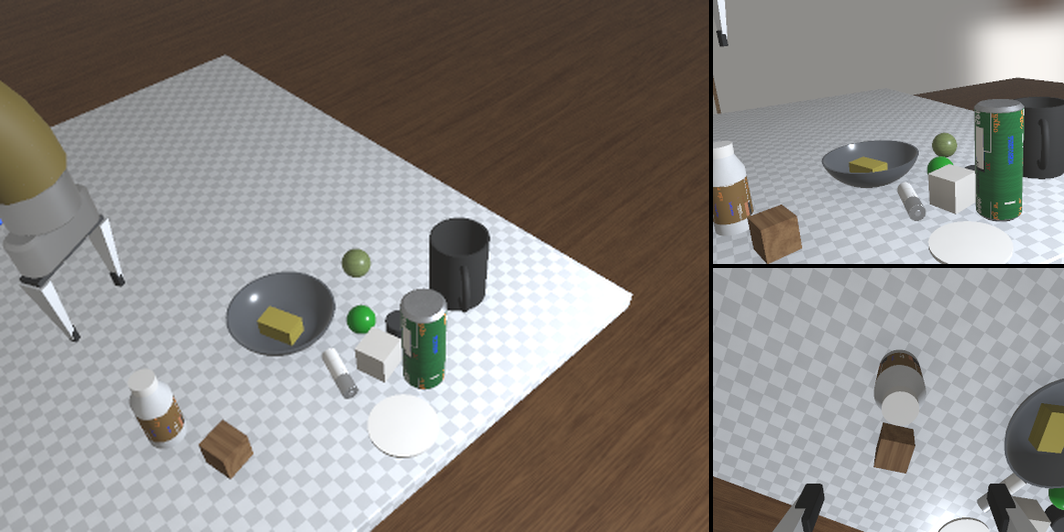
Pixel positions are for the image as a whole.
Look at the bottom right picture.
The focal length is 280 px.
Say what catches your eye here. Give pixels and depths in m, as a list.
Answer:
- cube (895, 448): 0.313 m
- battery (1012, 486): 0.354 m
- bottle (900, 388): 0.221 m
- block (1051, 428): 0.308 m
- cylinder (1061, 519): 0.366 m

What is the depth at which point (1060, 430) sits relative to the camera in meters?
0.31

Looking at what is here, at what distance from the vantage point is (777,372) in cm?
32.5

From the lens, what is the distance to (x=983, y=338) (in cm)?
30.1

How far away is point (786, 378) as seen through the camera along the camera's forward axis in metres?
0.33

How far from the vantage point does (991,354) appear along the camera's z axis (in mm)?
307

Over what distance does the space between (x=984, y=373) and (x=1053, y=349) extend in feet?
0.27

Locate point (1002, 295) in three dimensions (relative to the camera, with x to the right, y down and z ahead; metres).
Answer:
(0.119, -0.109, 0.283)

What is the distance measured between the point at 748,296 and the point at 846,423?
16.9 centimetres

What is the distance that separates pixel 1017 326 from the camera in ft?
0.97

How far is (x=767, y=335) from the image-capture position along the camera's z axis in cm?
30.9

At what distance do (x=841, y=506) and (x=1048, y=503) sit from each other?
1.001 ft

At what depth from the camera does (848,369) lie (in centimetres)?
32.0

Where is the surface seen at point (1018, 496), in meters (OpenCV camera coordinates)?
(0.190, 0.141, 0.385)
